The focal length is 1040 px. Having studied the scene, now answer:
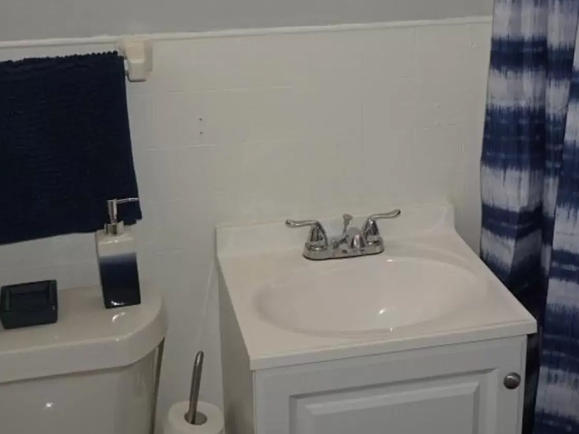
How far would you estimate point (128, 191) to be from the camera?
203 cm

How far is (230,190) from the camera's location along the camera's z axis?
2132 millimetres

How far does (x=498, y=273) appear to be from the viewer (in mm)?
2123

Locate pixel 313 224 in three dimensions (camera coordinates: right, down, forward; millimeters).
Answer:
(51, 13, 2143)

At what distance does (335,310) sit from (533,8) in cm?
71

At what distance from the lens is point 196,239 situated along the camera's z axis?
7.06 ft

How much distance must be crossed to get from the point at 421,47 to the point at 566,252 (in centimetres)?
54

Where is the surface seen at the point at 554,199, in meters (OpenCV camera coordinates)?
(0.51, -0.03, 1.98)

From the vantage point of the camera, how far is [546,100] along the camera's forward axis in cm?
200

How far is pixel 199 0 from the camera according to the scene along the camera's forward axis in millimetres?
1997

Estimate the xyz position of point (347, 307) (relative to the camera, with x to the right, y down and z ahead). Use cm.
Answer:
(12, 18, 210)

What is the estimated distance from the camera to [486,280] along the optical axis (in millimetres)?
2020

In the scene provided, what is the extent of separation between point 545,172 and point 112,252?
862 mm

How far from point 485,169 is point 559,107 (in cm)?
23

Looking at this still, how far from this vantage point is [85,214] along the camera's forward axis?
203 centimetres

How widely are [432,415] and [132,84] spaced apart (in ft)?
2.77

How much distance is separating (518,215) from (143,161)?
29.7 inches

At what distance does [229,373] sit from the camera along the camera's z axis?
2145 millimetres
